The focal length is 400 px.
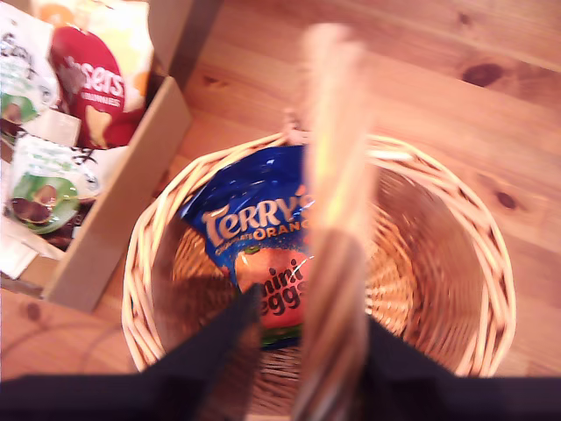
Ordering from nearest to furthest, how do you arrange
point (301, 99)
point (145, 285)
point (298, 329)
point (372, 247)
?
point (145, 285) → point (298, 329) → point (372, 247) → point (301, 99)

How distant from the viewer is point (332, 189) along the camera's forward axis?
79mm

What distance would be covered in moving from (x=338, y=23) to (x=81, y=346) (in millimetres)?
398

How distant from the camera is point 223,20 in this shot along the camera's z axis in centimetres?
43.7

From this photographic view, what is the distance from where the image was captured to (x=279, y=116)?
1.285ft

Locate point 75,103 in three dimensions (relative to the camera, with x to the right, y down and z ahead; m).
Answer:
(-0.176, -0.091, 0.333)

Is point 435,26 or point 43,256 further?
point 435,26

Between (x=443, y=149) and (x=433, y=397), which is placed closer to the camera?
(x=433, y=397)

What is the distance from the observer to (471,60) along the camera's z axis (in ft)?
1.327

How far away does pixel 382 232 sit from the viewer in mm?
319

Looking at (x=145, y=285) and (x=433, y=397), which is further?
(x=145, y=285)

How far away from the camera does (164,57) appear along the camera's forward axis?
322 mm

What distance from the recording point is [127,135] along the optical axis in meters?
0.346

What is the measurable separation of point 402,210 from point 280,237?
3.57 inches

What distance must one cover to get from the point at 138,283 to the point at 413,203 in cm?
17.8

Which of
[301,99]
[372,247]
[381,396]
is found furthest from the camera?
[301,99]

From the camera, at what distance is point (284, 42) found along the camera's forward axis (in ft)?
1.389

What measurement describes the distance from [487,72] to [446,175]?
228mm

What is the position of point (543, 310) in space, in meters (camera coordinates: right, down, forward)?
(0.206, 0.078, 0.318)

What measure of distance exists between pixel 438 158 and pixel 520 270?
0.118m

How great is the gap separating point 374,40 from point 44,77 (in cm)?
31.1

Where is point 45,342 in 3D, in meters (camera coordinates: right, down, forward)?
(-0.197, 0.106, 0.326)

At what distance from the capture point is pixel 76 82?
324 mm
